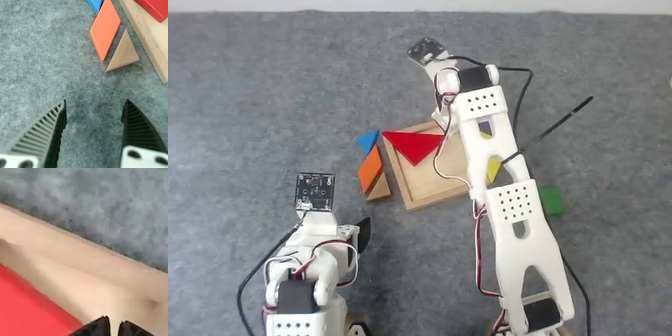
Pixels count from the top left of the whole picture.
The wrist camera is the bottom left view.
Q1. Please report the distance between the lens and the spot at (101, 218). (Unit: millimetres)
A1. ~131 mm

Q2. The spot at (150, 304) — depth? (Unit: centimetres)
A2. ~13.2 cm

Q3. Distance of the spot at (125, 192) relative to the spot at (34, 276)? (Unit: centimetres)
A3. ~4.6 cm

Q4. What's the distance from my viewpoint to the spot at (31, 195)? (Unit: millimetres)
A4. ~131 mm

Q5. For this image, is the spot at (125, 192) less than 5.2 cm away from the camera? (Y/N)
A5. N

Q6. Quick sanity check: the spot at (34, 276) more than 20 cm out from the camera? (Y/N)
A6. N

